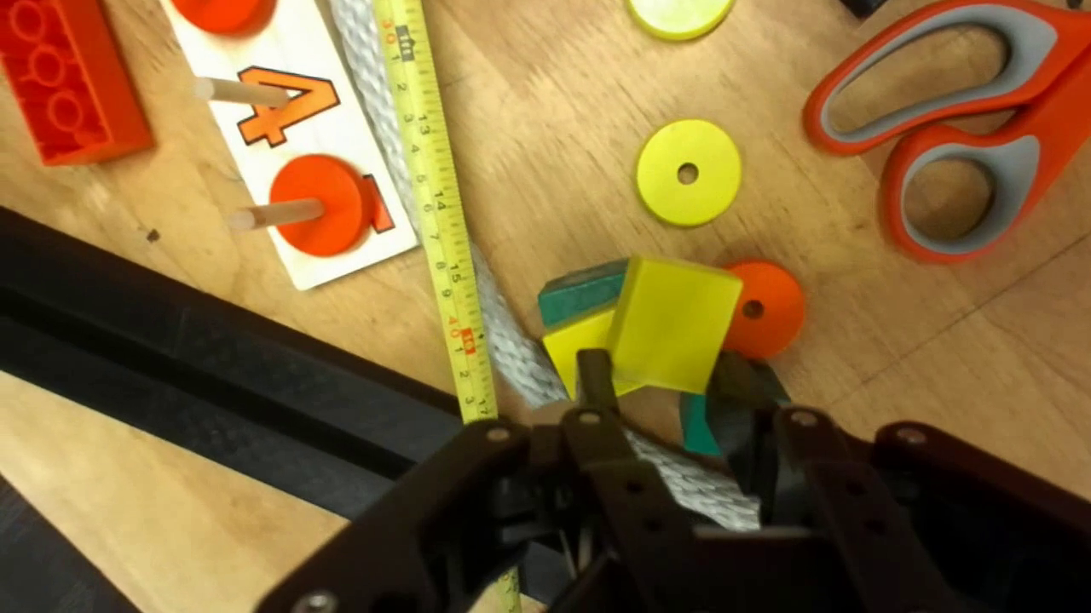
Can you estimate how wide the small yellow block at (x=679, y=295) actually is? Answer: Approximately 29 mm.
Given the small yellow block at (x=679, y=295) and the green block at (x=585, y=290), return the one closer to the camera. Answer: The small yellow block, I think.
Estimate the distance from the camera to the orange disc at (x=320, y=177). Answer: 223 mm.
